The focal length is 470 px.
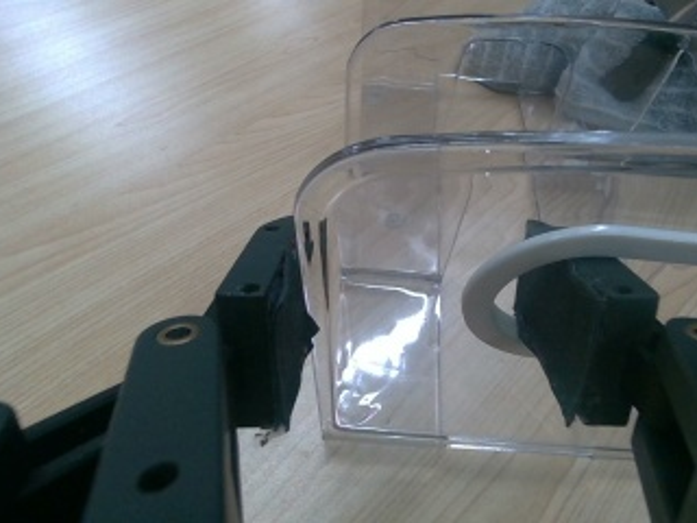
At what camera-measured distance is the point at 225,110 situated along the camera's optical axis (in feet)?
0.996

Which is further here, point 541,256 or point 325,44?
point 325,44

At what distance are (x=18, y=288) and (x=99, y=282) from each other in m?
0.035

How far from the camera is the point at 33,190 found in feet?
0.865

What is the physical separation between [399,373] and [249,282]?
0.433 ft

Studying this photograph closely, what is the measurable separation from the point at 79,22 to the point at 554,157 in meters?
0.399

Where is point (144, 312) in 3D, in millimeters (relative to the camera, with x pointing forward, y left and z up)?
(219, 90, -23)

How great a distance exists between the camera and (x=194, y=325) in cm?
7.9

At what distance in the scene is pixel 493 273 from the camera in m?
0.094

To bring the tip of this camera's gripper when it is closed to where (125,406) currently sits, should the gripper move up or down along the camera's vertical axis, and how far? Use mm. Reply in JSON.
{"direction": "down", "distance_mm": 23}

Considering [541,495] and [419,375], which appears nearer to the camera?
[541,495]

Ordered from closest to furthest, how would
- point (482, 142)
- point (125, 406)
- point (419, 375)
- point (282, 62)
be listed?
point (125, 406) → point (482, 142) → point (419, 375) → point (282, 62)

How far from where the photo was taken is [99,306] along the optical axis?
0.724 ft

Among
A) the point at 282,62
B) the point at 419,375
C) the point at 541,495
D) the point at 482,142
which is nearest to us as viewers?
the point at 482,142

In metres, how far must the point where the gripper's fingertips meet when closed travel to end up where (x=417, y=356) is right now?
0.109

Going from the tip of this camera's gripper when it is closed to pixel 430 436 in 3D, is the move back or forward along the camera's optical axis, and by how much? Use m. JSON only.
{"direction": "forward", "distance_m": 0.077}

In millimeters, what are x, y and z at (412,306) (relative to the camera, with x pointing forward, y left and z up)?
(219, -30, -21)

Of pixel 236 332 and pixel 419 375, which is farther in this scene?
pixel 419 375

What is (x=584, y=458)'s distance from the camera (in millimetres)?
177

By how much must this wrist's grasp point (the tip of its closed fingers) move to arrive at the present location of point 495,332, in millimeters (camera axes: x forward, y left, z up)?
(-3, -20, -21)

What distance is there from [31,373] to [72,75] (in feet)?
0.707

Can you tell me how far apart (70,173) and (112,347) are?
117 millimetres

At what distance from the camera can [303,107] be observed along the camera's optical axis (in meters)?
0.305

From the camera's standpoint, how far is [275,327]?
0.267 ft

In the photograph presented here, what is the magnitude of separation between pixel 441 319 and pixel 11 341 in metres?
0.185

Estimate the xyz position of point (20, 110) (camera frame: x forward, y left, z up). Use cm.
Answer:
(30.4, 19.9, 9.3)

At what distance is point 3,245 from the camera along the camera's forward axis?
0.242m
